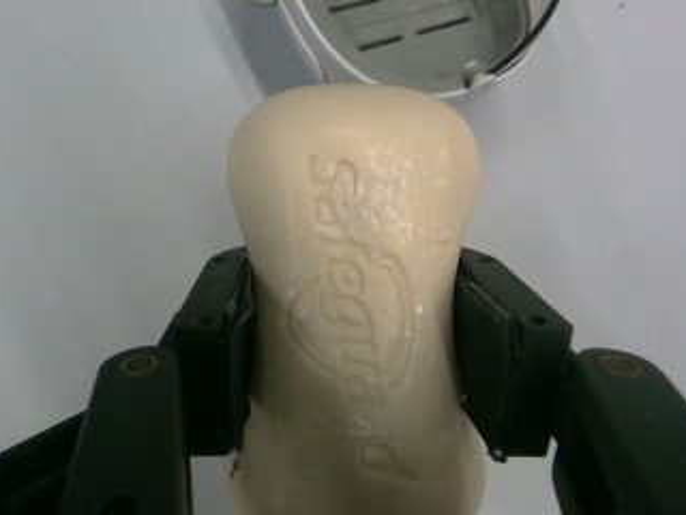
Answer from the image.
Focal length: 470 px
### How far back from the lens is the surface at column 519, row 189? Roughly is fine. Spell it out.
One hundred ninety-six millimetres

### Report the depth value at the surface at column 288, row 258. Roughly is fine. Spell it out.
Eighty-four millimetres

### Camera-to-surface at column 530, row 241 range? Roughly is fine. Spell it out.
One hundred ninety-four millimetres

